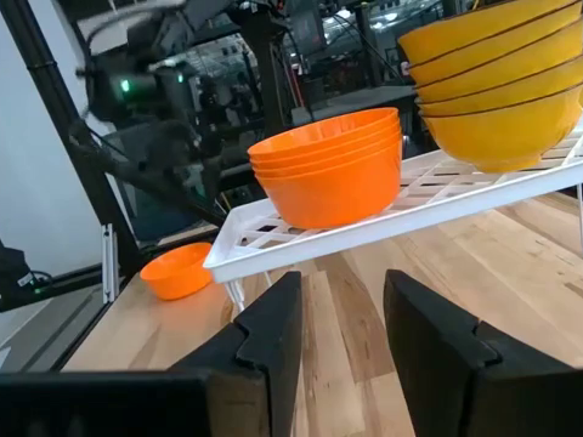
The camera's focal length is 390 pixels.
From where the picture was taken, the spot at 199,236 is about 84.3 cm away.
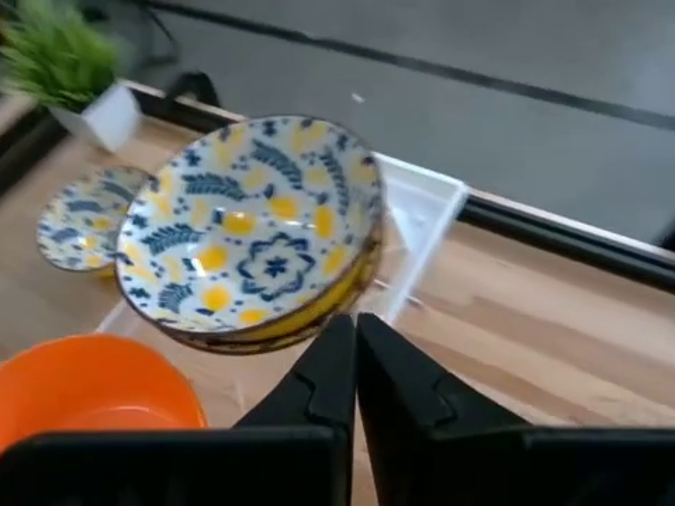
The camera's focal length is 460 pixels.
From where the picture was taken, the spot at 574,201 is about 145.2 cm away.
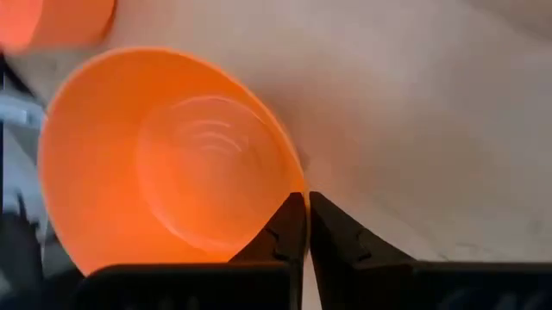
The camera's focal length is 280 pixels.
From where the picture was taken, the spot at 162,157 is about 14.7 cm away.
